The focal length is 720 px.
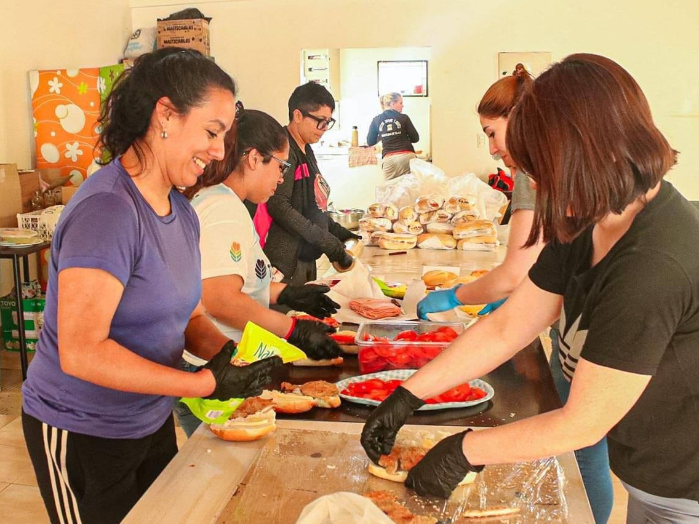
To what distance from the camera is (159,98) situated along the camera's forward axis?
1478mm

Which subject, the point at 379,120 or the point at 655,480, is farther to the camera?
the point at 379,120

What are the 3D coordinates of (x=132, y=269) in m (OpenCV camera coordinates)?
(-0.43, 0.02, 1.44)

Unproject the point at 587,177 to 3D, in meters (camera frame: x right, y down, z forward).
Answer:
(0.37, -0.13, 1.14)

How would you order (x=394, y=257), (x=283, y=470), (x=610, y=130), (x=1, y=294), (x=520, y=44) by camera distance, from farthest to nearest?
(x=520, y=44), (x=1, y=294), (x=394, y=257), (x=283, y=470), (x=610, y=130)

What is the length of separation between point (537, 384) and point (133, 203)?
45.0 inches

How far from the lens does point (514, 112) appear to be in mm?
1224

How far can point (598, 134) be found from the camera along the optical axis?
1131 millimetres

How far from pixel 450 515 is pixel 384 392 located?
53cm

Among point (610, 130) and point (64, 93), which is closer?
point (610, 130)

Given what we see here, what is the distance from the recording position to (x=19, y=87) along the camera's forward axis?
531cm

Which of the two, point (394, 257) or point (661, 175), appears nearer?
point (661, 175)

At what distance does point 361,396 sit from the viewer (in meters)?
1.81

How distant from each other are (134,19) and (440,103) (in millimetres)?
3013

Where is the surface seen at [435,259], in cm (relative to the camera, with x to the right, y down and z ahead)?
(48, -1, 406)

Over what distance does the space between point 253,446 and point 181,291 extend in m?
0.37

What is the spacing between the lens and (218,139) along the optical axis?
5.10 ft

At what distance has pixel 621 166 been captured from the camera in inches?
44.9

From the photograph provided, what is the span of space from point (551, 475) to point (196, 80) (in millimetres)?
1075

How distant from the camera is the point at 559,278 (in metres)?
1.54

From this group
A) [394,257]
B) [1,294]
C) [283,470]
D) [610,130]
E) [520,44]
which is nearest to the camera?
[610,130]

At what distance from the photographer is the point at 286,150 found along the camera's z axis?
2.33m

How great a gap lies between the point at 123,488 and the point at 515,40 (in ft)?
19.3
